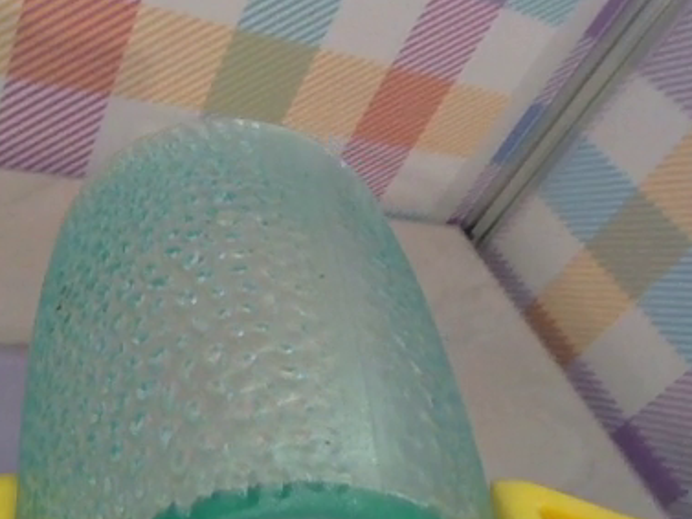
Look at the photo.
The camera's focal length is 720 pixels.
dist the teal cup near (x=261, y=420) to the point at (x=129, y=167):
5.1 cm
the teal cup near (x=261, y=420) depth (from camera):
7.0 cm
d(the point at (x=248, y=287), the point at (x=206, y=373)):
1.3 cm
est. distance the point at (x=268, y=74) to the point at (x=650, y=11):
41.6 cm
estimated depth of the point at (x=248, y=287):
8.3 cm
the point at (x=129, y=167) distance from lens:
10.4 cm
the point at (x=206, y=373) depth from viewpoint:
7.3 cm
